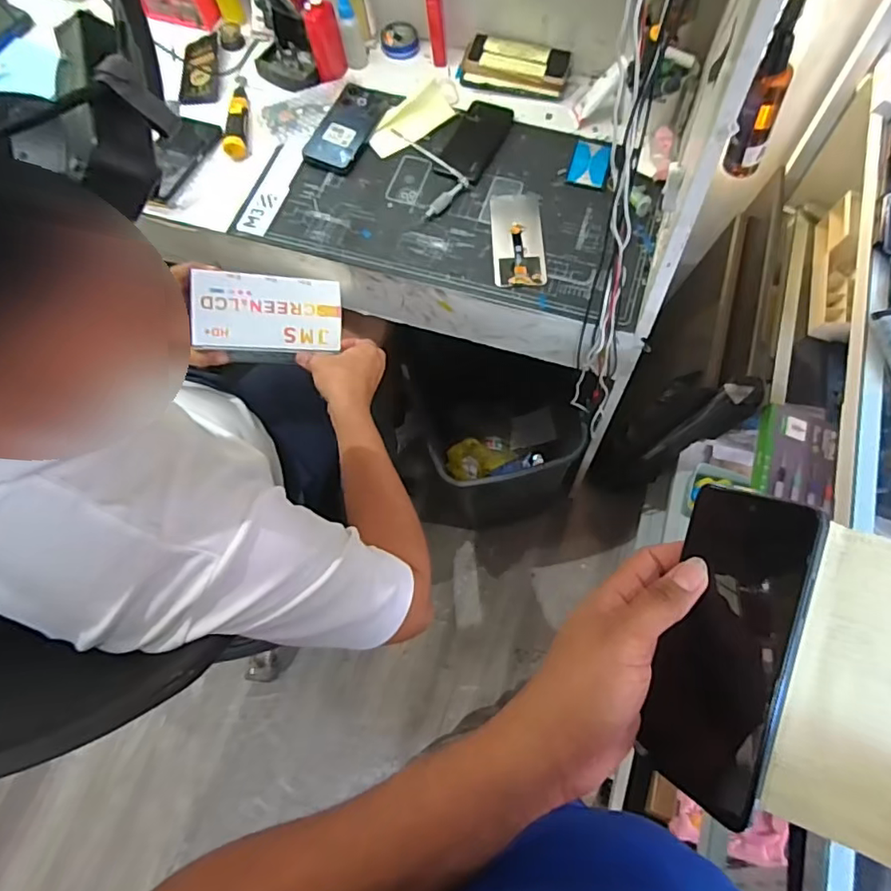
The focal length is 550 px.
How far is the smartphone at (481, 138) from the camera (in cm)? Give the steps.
Edges: (504, 107), (461, 178)
Real size across the line of sight ≈ 12.8 cm
Size in pixels = √((504 − 461)² + (178 − 107)²) = 83 px
Distance = focal length × real size ÷ size in pixels = 550 × 12.8 ÷ 83 = 84.8 cm
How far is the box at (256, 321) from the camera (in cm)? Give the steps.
Edges: (189, 312), (342, 326)
Real size across the line of sight ≈ 20.1 cm
Size in pixels = √((342 − 189)² + (326 − 312)²) = 154 px
Distance = focal length × real size ÷ size in pixels = 550 × 20.1 ÷ 154 = 71.8 cm
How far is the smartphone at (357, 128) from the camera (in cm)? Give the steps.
Edges: (374, 89), (320, 169)
Real size across the line of sight ≈ 14.7 cm
Size in pixels = √((374 − 320)² + (169 − 89)²) = 97 px
Distance = focal length × real size ÷ size in pixels = 550 × 14.7 ÷ 97 = 83.4 cm
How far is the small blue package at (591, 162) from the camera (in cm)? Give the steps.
Edges: (594, 142), (586, 187)
Real size across the line of sight ≈ 7.0 cm
Size in pixels = √((594 − 586)² + (187 − 142)²) = 46 px
Distance = focal length × real size ÷ size in pixels = 550 × 7.0 ÷ 46 = 83.7 cm
